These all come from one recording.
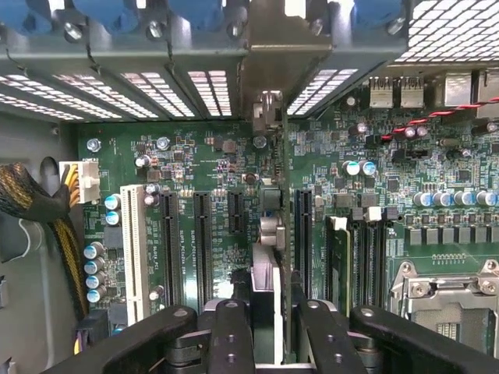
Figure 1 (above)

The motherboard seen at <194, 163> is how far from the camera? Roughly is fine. Estimated at 19 cm.
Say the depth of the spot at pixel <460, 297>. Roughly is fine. It's 19 cm away.
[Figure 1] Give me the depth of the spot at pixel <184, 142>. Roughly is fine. 19 cm or so.
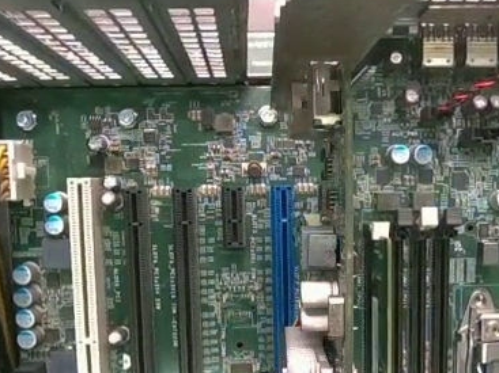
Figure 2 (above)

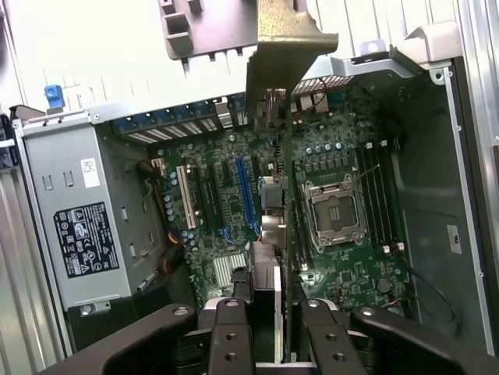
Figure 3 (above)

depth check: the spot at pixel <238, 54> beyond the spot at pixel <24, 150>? Yes
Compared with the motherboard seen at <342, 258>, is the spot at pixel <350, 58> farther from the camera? No
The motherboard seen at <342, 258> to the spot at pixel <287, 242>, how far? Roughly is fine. Around 34 cm, point to point.
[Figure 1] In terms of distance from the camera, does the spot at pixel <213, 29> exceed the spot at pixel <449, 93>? No
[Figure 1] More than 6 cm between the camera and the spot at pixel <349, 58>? Yes
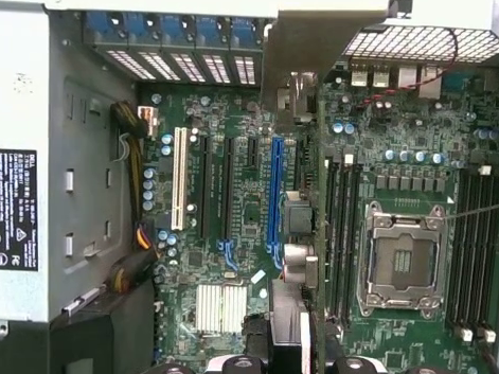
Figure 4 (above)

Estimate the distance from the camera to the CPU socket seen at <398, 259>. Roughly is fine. 36 cm or so.
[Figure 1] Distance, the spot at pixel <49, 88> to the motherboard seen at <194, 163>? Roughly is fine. About 9 cm.
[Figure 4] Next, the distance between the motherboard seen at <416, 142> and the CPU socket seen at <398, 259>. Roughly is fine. I'd say 10 cm.
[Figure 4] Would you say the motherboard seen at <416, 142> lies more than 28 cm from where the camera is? Yes
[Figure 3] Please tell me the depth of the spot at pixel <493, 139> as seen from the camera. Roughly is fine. Somewhere near 45 cm.
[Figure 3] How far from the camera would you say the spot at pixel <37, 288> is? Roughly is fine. Maybe 45 cm.
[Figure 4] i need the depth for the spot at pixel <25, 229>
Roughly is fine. It's roughly 22 cm from the lens.
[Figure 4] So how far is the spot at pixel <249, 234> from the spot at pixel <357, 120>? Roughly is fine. Looks like 14 cm.
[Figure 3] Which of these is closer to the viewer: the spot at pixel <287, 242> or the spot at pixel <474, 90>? That would be the spot at pixel <287, 242>.
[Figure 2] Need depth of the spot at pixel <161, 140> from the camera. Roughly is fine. Its depth is about 23 cm.
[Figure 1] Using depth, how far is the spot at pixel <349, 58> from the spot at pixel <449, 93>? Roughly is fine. Just about 11 cm.
